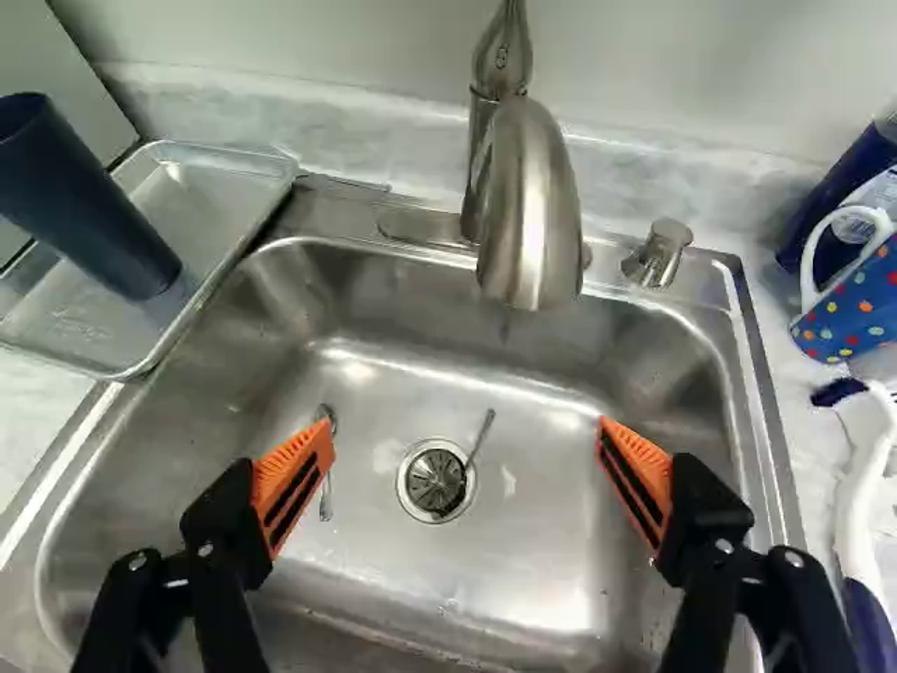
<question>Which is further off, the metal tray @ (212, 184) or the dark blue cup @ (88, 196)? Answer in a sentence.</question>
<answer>As for the metal tray @ (212, 184) and the dark blue cup @ (88, 196), the farther away is the metal tray.</answer>
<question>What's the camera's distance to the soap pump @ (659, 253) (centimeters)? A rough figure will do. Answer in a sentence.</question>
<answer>The camera sees the soap pump @ (659, 253) at a depth of 35 cm.</answer>
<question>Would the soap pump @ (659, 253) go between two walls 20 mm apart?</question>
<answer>no</answer>
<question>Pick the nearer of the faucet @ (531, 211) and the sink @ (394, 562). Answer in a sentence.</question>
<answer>Comparing the faucet @ (531, 211) with the sink @ (394, 562), the nearer to the camera is the faucet.</answer>
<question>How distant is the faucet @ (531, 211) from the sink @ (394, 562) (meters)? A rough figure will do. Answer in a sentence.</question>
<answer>The segment joining the sink @ (394, 562) and the faucet @ (531, 211) has a length of 0.45 m.</answer>
